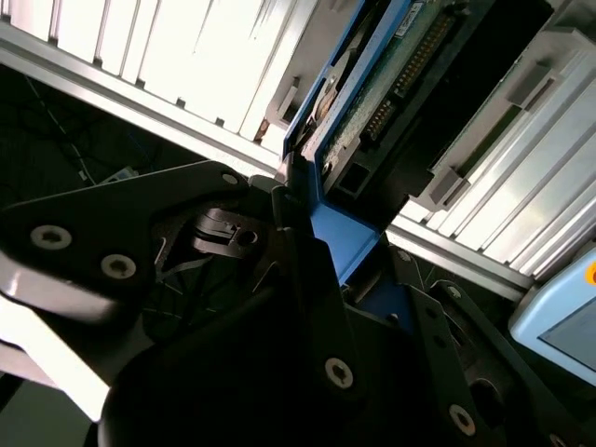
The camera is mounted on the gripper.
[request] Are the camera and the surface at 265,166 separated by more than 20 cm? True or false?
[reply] True
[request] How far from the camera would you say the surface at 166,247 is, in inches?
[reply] 3.8 in
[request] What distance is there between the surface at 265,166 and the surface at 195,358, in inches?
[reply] 12.6 in
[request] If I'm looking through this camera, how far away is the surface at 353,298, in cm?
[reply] 12.8 cm
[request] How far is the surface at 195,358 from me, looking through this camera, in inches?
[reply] 2.5 in
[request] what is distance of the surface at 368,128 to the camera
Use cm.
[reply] 11.6 cm
